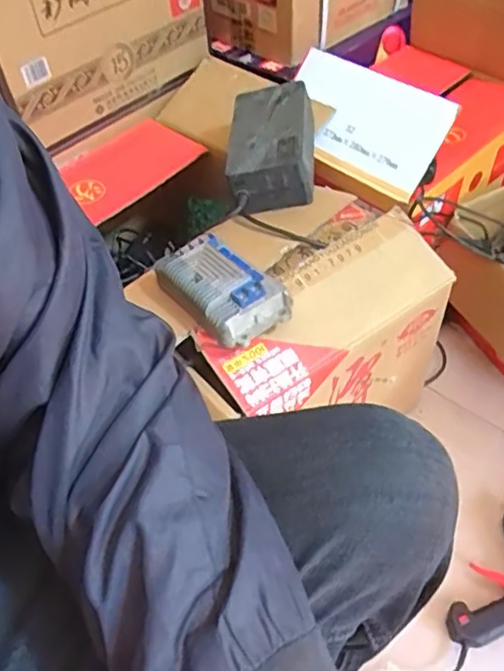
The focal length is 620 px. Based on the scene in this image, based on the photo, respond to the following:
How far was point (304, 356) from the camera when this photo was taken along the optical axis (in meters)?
0.665

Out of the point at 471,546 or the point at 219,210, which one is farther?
the point at 219,210

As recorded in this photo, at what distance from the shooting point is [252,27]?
3.180 feet

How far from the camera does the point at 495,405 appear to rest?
95.1cm

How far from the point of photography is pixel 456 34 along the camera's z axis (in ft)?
3.358

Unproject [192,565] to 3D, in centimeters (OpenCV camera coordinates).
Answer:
(-2.6, 10.1, 27.3)

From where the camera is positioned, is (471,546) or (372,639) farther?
(471,546)

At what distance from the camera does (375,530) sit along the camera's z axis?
1.068 ft

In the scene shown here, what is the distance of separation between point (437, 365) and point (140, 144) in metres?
0.611

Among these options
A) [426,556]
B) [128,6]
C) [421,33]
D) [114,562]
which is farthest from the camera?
[421,33]

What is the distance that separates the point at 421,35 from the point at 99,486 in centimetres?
106.8

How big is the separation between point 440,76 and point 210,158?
45.0cm

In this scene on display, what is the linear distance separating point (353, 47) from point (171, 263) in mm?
605

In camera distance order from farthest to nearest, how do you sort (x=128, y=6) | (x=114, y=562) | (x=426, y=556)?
(x=128, y=6) → (x=426, y=556) → (x=114, y=562)

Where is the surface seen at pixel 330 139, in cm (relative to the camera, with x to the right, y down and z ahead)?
(11.4, -28.7, 89.7)

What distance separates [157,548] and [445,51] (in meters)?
1.061

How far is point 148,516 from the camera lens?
279mm

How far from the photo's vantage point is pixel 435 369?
102.3 cm

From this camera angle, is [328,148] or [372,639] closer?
[372,639]

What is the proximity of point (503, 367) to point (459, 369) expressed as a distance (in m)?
0.072

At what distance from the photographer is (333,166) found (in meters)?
0.891

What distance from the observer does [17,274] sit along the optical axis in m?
0.253

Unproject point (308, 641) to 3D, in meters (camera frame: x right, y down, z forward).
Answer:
(0.025, 0.136, 0.275)
